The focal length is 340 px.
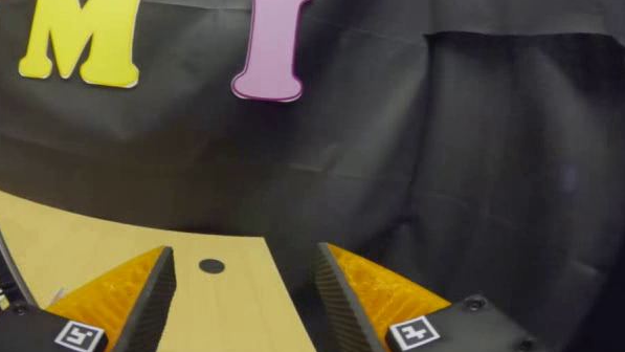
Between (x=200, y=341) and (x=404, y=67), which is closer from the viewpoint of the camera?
(x=200, y=341)

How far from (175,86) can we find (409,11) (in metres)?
0.675

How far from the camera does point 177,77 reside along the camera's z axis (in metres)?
0.681

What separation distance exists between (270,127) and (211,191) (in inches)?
8.71

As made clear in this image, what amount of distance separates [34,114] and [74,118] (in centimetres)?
11.7

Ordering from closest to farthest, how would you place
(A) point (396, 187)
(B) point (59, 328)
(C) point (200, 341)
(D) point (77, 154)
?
(B) point (59, 328), (C) point (200, 341), (D) point (77, 154), (A) point (396, 187)

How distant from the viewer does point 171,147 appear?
72.5 centimetres

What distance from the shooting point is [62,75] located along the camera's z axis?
602mm

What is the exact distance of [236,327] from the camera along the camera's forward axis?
20.88 inches

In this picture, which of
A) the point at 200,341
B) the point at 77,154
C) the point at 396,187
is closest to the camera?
the point at 200,341

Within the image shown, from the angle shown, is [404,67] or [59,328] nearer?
[59,328]

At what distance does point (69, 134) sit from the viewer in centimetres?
64.1

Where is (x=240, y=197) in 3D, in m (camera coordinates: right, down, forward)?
(-0.171, 0.059, 0.816)

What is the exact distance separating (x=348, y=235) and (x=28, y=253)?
0.797m

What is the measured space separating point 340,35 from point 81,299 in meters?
0.840

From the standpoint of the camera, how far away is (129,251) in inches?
25.35

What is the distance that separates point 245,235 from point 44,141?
1.861 ft

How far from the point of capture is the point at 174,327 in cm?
48.6

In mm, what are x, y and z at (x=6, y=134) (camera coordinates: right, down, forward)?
(-745, -94, 595)

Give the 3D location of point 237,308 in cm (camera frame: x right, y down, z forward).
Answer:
(-12.4, 28.0, 58.0)

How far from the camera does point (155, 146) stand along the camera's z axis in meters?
0.714

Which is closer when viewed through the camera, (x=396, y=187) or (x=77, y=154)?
(x=77, y=154)

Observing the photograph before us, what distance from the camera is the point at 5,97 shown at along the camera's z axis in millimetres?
567
